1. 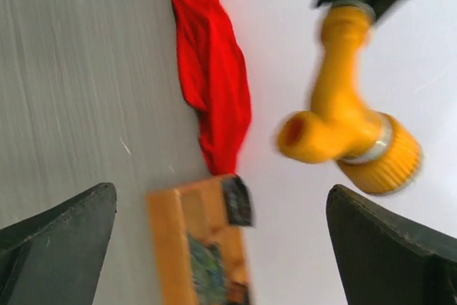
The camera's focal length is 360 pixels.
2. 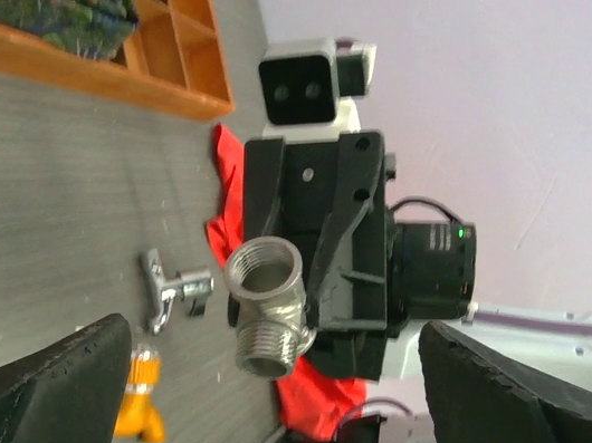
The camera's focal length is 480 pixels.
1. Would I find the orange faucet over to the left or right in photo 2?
left
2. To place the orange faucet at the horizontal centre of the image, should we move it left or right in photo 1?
left
